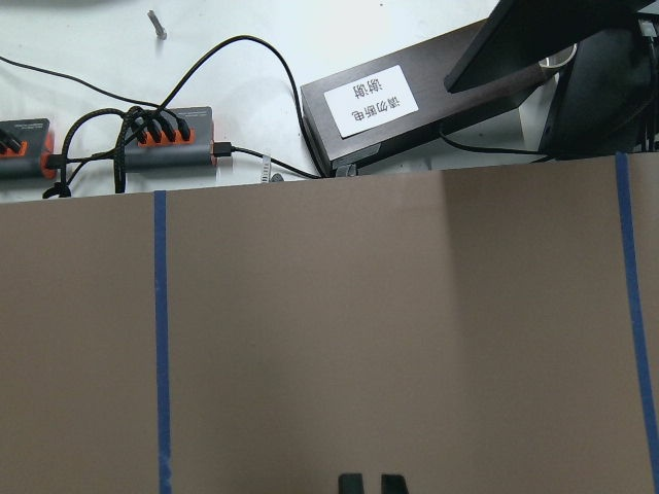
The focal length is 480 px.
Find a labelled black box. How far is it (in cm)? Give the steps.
Location: (412, 103)
Edges: (406, 48), (438, 134)
Span in pixels = √((438 - 406)² + (134 - 48)²) = 92 px
Physical span ≈ 9.0 cm
Depth = focal length · physical span / span in pixels = 480 · 9.0 / 92 = 47.0 cm
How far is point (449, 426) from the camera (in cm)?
39.0
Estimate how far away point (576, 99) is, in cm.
49.1
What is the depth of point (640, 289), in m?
0.405
